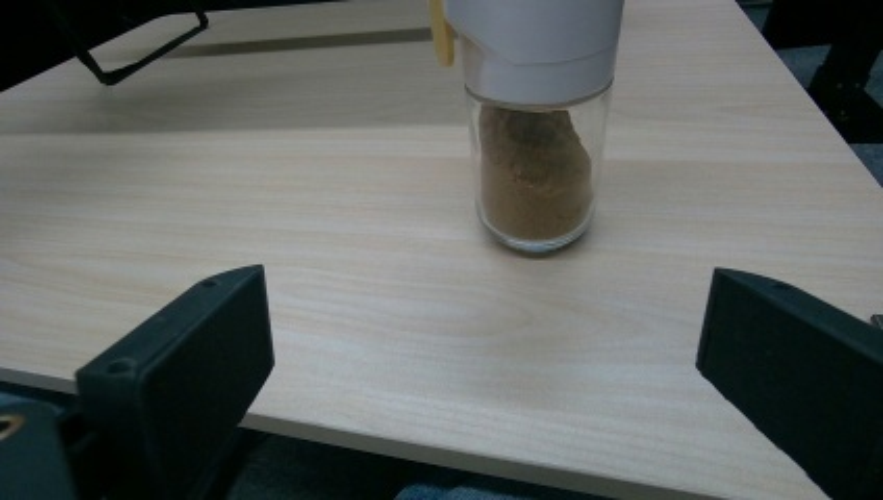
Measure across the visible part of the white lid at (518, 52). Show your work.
Physical span ≈ 5.3 cm
Edge pixels: (463, 52), (615, 52)
Apparent span = 615 − 463 = 152 px
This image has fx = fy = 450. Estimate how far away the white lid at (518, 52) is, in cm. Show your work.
Depth = focal length × physical span / apparent span = 450 × 5.3 / 152 = 15.7 cm
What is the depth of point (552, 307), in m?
0.187
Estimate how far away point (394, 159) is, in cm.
29.2
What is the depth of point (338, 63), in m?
0.442
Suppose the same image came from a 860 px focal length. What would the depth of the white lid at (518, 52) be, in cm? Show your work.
Depth = focal length × physical span / apparent span = 860 × 5.3 / 152 = 30.0 cm
